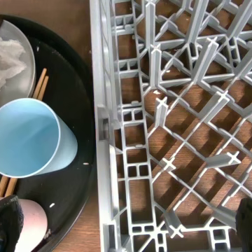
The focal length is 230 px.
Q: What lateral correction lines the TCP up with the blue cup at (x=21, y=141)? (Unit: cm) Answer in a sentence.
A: It's 12.5 centimetres left.
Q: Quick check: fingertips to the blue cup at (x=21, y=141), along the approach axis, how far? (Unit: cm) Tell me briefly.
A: 16.0 centimetres in the pointing direction.
